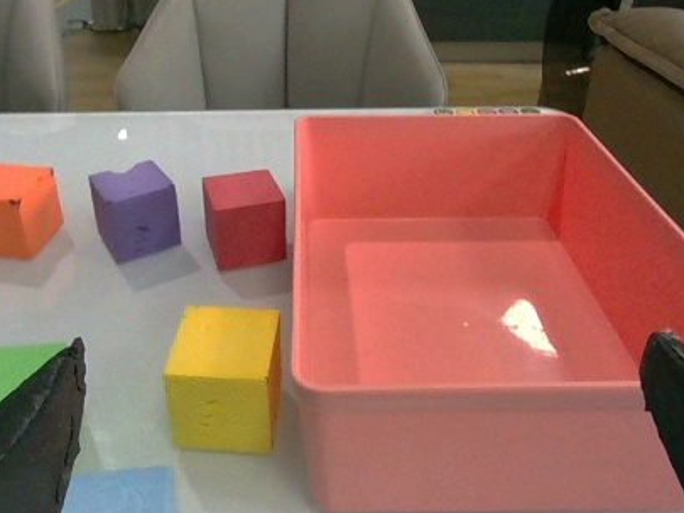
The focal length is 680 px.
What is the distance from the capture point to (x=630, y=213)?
491 millimetres

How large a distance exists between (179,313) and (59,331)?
91mm

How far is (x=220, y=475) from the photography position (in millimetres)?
401

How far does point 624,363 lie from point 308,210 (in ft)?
0.910

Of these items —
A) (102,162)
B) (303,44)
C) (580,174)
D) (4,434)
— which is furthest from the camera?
(303,44)

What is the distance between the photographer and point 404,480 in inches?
14.13

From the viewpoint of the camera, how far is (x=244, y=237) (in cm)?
55.1

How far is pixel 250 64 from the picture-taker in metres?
1.035

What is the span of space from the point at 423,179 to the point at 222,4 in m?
0.566

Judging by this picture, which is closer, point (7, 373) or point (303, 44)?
point (7, 373)

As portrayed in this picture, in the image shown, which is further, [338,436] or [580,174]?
[580,174]

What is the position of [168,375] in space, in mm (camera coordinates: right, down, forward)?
(-98, 67, 376)

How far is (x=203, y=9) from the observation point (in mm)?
996

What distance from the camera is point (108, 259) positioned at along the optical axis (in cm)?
57.5

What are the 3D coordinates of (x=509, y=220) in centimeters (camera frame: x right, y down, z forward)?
(15.3, -3.5, 63.7)

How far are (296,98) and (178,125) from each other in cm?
28.6

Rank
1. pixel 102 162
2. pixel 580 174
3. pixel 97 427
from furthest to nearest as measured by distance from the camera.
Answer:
pixel 102 162, pixel 580 174, pixel 97 427

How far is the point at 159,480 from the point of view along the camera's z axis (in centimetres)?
32.0

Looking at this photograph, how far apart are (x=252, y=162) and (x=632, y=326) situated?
1.364 feet

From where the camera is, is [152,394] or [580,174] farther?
[580,174]

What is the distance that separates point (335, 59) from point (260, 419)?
746 mm

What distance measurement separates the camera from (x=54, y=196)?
590 millimetres

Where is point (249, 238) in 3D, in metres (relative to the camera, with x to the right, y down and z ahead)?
(-0.077, -0.015, 0.553)
